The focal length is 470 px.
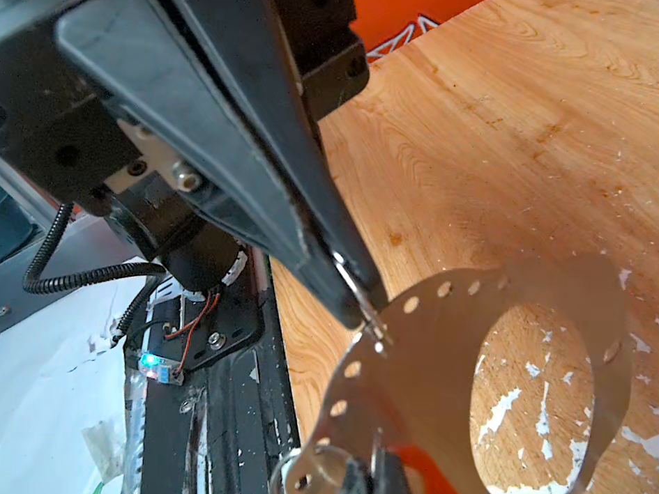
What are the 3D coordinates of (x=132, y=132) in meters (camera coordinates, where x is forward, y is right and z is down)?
(0.126, -0.050, -0.028)

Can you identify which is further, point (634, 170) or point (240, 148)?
point (634, 170)

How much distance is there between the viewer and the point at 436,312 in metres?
0.106

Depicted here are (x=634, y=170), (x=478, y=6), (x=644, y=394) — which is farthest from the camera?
(x=478, y=6)

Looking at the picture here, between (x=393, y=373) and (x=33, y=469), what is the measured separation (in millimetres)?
421

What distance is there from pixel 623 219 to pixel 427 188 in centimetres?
16.7

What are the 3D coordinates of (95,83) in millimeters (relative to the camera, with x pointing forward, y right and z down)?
(100, -47, -32)

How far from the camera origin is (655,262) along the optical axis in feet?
0.928

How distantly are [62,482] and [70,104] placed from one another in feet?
1.212

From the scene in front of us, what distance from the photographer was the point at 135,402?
1.353ft

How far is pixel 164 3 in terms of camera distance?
3.97 inches

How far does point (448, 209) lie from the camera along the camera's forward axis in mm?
399

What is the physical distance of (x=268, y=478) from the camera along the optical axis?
316mm

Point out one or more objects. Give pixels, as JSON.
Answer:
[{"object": "key ring", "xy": [382, 336]}, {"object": "split ring", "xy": [283, 492]}]

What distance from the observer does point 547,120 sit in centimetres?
41.7

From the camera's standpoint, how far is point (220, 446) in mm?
350

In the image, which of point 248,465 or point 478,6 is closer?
point 248,465

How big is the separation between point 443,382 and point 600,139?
1.147 ft
